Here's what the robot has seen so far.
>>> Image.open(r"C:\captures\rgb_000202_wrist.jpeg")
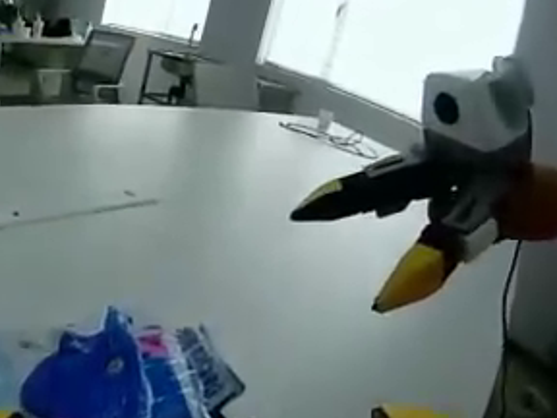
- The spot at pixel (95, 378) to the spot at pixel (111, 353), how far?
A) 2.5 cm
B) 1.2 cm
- A
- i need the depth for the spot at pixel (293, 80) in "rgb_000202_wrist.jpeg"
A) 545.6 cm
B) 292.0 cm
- B
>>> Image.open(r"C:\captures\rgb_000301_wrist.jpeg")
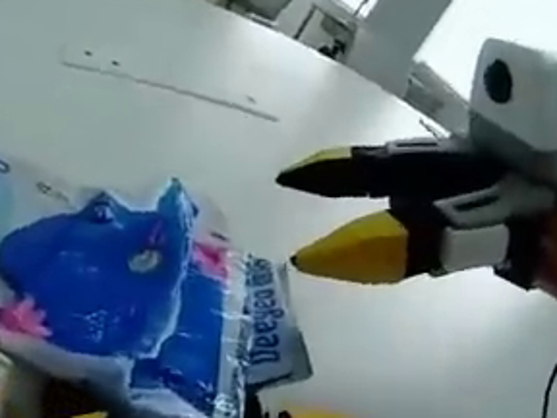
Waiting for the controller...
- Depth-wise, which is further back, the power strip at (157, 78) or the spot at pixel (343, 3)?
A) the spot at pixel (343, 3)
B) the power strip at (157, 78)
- A
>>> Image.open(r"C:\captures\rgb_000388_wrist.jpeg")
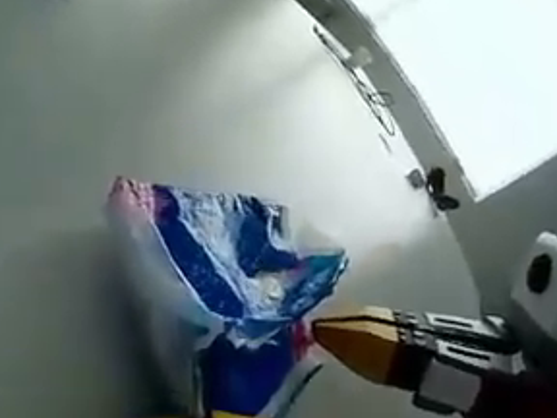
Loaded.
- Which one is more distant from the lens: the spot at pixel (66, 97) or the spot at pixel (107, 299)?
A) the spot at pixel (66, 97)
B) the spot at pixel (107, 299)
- A
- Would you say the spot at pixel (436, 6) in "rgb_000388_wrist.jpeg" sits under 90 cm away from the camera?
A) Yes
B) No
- B
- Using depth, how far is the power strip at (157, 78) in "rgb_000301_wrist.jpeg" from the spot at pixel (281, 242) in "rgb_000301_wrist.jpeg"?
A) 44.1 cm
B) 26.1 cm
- B
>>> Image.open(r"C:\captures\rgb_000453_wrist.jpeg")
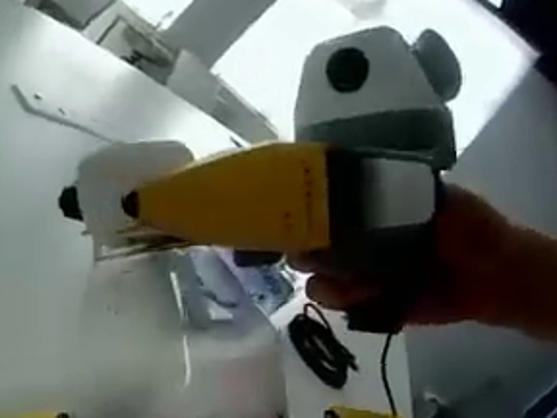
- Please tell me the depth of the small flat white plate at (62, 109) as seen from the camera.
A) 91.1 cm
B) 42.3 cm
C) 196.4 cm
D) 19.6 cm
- B
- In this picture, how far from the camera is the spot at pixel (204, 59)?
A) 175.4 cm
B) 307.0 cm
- B
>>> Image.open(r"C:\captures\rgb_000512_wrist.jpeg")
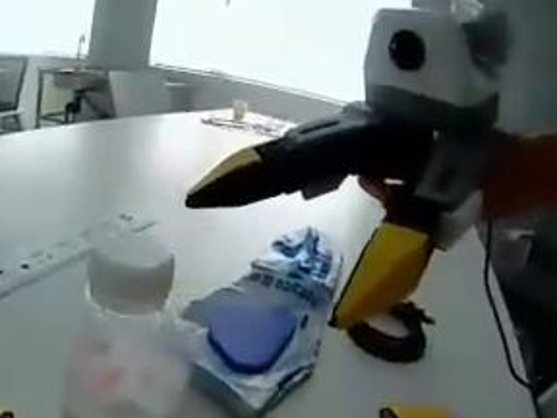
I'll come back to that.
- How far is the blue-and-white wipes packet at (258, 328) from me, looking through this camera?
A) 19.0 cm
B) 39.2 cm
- B
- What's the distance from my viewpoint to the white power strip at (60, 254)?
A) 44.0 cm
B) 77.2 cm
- A
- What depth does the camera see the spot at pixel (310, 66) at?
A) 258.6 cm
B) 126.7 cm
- A
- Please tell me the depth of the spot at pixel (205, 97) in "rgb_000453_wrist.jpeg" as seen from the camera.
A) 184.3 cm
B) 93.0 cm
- A
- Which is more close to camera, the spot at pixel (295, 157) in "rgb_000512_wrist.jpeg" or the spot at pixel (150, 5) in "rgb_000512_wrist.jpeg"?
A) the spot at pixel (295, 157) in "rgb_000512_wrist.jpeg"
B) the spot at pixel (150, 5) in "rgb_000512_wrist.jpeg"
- A
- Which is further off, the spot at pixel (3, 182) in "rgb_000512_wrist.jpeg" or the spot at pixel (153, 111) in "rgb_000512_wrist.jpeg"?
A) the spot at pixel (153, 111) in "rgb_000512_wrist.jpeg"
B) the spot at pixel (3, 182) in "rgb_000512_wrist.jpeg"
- A
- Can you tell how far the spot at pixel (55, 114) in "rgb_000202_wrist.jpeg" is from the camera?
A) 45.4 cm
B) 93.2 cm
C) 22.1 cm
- B
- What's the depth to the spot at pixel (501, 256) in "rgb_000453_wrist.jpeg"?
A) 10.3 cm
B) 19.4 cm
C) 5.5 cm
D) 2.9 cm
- B
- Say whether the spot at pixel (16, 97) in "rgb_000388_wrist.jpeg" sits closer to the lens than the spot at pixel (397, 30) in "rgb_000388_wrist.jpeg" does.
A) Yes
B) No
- A
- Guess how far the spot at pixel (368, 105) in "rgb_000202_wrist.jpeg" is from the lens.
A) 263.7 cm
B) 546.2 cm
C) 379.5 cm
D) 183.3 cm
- A
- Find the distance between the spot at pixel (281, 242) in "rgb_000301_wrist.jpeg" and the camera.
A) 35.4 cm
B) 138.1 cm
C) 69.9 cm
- A
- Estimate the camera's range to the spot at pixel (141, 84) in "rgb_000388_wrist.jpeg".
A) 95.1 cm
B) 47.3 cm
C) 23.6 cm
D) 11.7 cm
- C
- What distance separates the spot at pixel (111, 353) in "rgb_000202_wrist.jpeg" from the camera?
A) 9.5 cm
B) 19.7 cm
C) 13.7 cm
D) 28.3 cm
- D
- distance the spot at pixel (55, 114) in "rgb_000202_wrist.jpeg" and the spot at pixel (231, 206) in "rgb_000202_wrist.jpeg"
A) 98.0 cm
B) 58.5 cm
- B
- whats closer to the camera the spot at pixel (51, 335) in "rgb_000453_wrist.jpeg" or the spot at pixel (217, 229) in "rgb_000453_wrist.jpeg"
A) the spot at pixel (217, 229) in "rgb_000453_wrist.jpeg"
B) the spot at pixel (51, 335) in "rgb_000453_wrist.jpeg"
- A
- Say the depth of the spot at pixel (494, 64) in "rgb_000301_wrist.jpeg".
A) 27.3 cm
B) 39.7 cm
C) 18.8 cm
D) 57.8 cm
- C
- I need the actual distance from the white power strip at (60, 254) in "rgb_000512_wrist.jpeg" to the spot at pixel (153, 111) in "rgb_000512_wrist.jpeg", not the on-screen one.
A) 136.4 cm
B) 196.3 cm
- A
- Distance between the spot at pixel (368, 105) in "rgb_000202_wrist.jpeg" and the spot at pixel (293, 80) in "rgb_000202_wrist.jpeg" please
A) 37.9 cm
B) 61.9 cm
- B
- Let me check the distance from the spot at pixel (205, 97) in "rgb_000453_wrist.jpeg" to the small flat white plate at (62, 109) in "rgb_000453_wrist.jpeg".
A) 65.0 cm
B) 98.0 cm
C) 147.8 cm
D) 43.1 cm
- C
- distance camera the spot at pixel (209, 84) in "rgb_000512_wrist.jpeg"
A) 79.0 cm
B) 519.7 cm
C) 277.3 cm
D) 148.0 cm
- C
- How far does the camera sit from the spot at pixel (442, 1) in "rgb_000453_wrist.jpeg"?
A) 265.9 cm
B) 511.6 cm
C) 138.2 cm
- A
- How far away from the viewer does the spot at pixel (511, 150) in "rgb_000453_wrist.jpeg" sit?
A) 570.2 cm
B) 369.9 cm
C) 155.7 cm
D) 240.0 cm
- D
